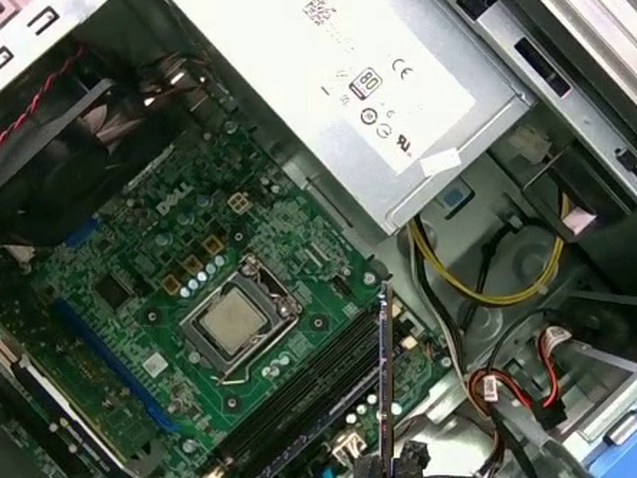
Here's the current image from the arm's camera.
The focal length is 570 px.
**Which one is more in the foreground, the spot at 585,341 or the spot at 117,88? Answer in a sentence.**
Out of the spot at 585,341 and the spot at 117,88, closest to the camera is the spot at 117,88.

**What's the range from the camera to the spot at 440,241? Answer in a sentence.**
Looking through the camera, the spot at 440,241 is about 37.4 centimetres away.

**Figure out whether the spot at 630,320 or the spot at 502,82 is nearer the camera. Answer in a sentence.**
The spot at 502,82 and the spot at 630,320 differ in depth, and the closer of them is the spot at 502,82.

